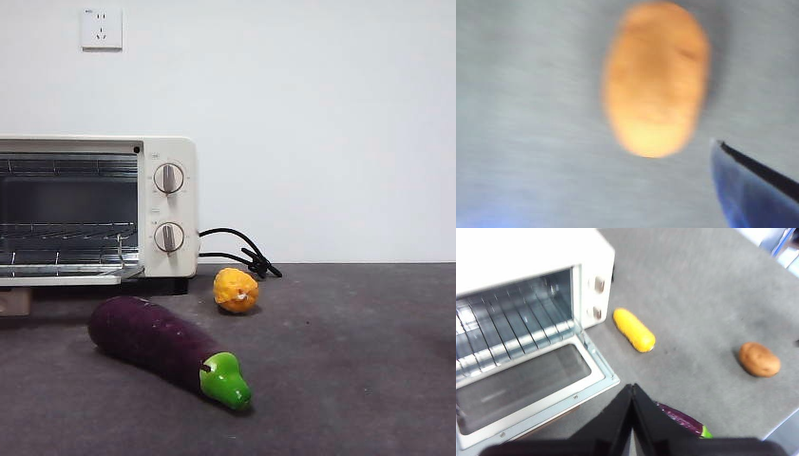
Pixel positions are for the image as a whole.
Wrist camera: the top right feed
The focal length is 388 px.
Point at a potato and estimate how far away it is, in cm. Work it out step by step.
Location: (656, 78)
Endpoints: (638, 154), (672, 3)
Span in the image = sqrt((672 - 638)**2 + (154 - 3)**2) = 155 px
Actual span ~ 9.3 cm
Depth = focal length * actual span / span in the image = 388 * 9.3 / 155 = 23.3 cm
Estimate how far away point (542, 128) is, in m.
0.300
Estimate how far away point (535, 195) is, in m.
0.298
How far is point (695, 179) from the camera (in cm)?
26.2
